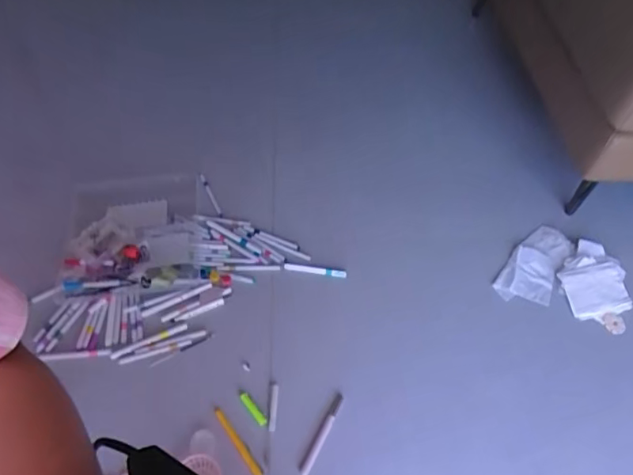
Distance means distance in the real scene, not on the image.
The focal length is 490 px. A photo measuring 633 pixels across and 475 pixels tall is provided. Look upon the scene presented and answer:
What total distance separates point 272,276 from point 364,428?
335 millimetres

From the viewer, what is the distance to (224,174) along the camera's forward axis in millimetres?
1083

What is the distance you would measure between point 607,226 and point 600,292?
0.246 m

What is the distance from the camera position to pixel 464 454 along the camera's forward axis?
0.838 m

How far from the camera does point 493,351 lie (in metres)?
1.012

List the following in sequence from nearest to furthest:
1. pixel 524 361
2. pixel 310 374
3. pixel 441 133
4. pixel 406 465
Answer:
pixel 406 465 → pixel 310 374 → pixel 524 361 → pixel 441 133

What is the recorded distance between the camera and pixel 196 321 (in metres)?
0.929

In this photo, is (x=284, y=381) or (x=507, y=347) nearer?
(x=284, y=381)

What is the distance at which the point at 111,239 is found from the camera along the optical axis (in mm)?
1012

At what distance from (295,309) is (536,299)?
493 mm

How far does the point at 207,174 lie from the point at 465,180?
654 mm

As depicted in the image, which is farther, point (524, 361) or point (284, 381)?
point (524, 361)

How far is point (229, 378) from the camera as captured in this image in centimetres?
87.0

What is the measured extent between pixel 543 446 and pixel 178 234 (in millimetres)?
799

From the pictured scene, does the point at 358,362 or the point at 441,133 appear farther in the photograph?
the point at 441,133

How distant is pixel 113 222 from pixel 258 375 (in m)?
0.428

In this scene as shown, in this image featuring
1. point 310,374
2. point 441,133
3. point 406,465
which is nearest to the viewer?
point 406,465

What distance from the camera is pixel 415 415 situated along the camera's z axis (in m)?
0.849

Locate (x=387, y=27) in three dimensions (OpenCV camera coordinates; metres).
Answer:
(0.104, -0.309, 0.726)

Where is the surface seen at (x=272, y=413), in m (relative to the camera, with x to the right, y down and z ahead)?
(-0.075, 0.300, 0.843)

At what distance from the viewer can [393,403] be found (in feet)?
2.806

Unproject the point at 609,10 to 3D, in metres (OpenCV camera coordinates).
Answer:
(0.594, -0.460, 1.003)

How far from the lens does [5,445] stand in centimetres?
24.2
